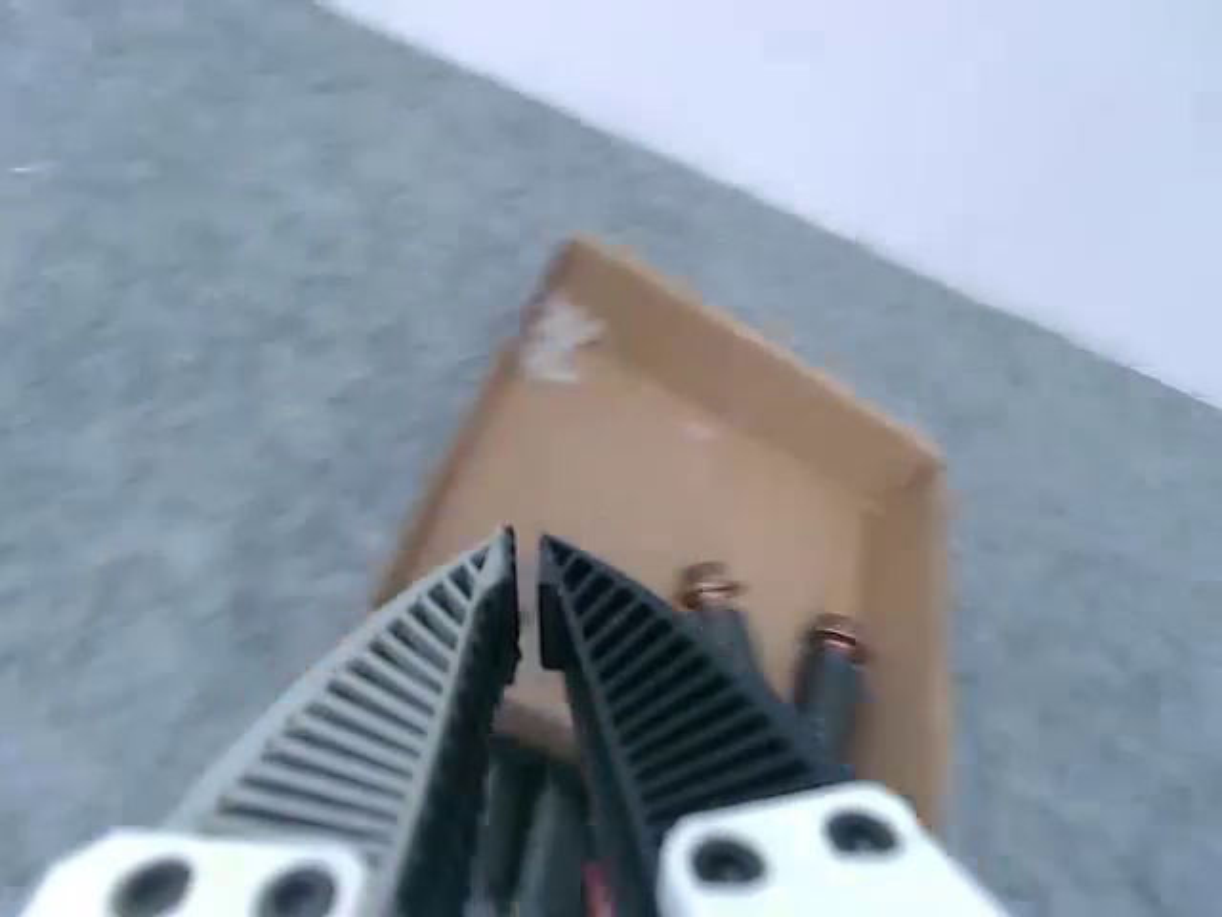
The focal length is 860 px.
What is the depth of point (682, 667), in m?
0.10
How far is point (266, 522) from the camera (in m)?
0.23
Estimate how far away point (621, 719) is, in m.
0.09
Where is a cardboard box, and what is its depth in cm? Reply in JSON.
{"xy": [669, 444], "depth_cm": 30.2}
